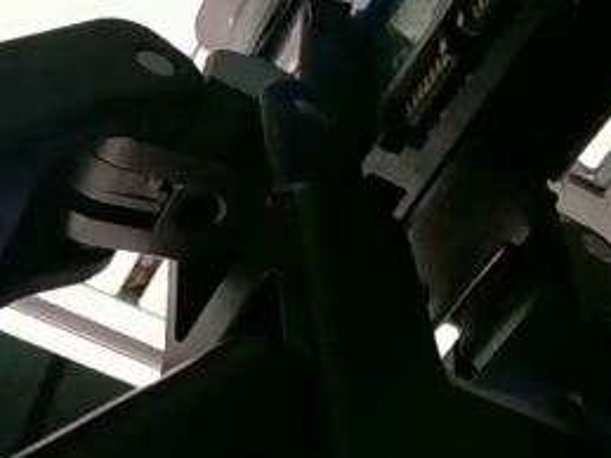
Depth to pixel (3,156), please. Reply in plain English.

8.8 cm.

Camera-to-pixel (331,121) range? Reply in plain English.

Close to 11.9 cm.

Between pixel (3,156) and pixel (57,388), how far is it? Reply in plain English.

~138.0 cm

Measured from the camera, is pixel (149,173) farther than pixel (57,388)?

no

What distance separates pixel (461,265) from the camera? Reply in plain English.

That's 11.9 cm.

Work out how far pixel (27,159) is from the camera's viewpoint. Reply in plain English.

Pixel (27,159) sits about 9.2 cm away.

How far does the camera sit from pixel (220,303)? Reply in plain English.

10.5 cm.

